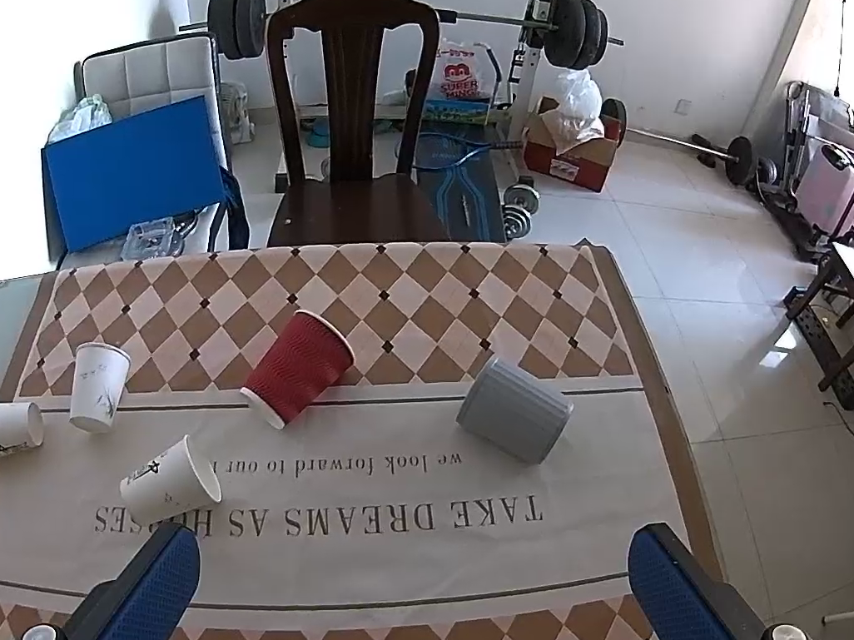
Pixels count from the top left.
<question>If a pointer moved straight across the picture from left to right, would it pass the red ribbed cup near column 309, row 357 before the grey cup near column 512, row 409?
a. yes
b. no</question>
<answer>a</answer>
<question>If you tore the picture into two strips with a vertical tear separating the red ribbed cup near column 309, row 357 from the grey cup near column 512, row 409, which strip would the grey cup near column 512, row 409 be on, the right or left strip?
a. left
b. right</question>
<answer>b</answer>
<question>Compared with panning right, does panning the camera left carry less or more chance of the orange box near column 582, row 166 blocking the middle of the view?
a. more
b. less</question>
<answer>b</answer>
